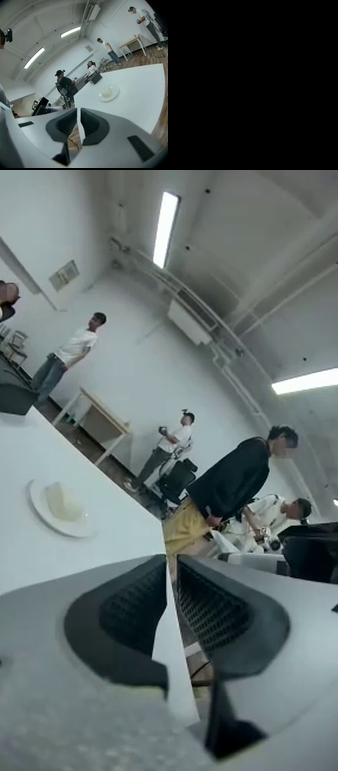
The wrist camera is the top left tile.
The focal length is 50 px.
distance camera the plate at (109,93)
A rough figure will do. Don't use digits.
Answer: One foot.
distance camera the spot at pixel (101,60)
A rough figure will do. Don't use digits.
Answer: Eleven feet.
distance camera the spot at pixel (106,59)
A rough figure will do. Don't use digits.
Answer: Twelve feet.
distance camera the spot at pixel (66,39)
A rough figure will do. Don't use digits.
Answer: Seven feet.
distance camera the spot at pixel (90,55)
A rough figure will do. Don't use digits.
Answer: Eleven feet.
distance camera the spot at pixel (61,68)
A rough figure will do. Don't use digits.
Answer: Nine feet.
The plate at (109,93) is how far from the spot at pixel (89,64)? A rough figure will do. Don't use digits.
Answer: Seven feet.
